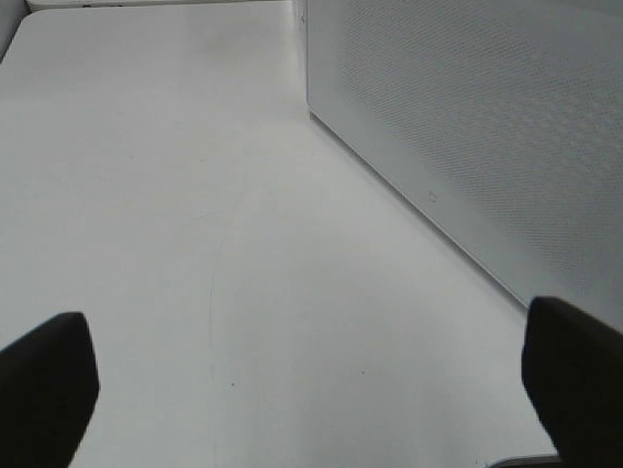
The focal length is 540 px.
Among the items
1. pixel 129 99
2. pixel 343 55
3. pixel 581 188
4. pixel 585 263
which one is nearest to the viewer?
pixel 581 188

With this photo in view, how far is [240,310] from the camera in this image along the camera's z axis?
1.359ft

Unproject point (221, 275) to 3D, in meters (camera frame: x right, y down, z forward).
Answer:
(-0.072, 0.033, 0.434)

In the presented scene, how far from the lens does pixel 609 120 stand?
10.55 inches

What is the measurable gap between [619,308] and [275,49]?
455 mm

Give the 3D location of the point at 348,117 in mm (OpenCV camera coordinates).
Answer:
(33, -104, 478)

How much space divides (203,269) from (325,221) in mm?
111

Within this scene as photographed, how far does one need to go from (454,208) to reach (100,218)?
0.973ft

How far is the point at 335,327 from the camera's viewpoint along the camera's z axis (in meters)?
0.41

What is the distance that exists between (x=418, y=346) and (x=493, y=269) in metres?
0.08

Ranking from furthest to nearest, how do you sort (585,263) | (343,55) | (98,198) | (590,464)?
(98,198)
(343,55)
(585,263)
(590,464)

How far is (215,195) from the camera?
0.49 metres

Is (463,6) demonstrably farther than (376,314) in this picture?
No

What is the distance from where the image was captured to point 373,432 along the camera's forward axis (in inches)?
14.12

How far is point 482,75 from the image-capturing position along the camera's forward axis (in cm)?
32.4

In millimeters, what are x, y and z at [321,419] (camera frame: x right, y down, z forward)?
(7, 123, 364)

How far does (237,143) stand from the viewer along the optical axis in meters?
0.53

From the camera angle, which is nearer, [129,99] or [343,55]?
[343,55]

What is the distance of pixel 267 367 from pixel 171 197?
187 mm

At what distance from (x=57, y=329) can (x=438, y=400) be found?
1.023 feet

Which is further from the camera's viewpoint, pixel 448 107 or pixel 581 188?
pixel 448 107

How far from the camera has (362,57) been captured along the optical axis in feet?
1.38

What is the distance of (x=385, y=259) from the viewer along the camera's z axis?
1.452 feet
